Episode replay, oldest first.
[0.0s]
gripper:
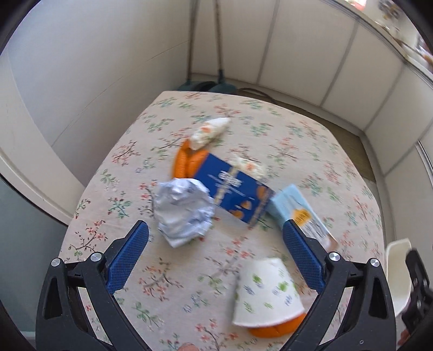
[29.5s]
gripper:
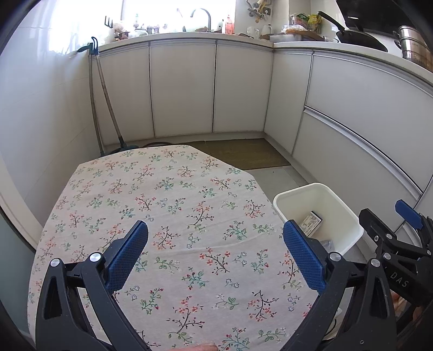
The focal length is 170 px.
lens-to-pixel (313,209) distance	48.1 centimeters
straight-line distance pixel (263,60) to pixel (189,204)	105.6 centimeters
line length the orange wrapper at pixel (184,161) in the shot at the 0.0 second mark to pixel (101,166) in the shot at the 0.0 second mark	15.7 centimeters
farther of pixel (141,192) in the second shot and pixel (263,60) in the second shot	pixel (263,60) in the second shot
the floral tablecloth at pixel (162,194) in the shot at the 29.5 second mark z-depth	39.3 centimeters
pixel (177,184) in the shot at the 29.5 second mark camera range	42.4 centimeters
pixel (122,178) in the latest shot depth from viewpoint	41.9 centimeters
